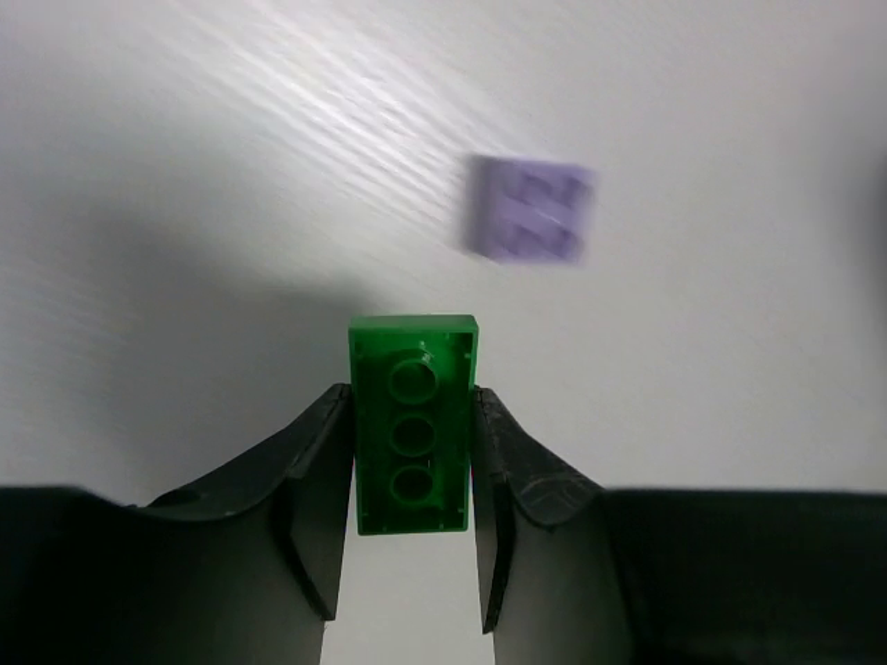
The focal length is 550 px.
Q1. will need to grip the lavender plastic brick @ (531, 211), how wide is it
a: 0.9cm
b: 1.8cm
c: 3.4cm
A1. c: 3.4cm

Q2. In three-dimensional space, how far apart are the green studded plastic brick @ (412, 444) and the lavender plastic brick @ (531, 211)?
a: 8.8cm
b: 36.9cm
c: 18.0cm
A2. a: 8.8cm

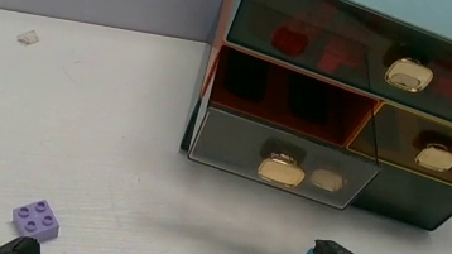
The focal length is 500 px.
Q3. will need to grip the lavender brick, how wide is it
a: 6.8cm
b: 3.7cm
A3. b: 3.7cm

Q4. In three-dimensional space, how far apart are the top drawer @ (404, 65) and the lavender brick @ (37, 219)?
a: 35.3cm
b: 50.8cm
A4. a: 35.3cm

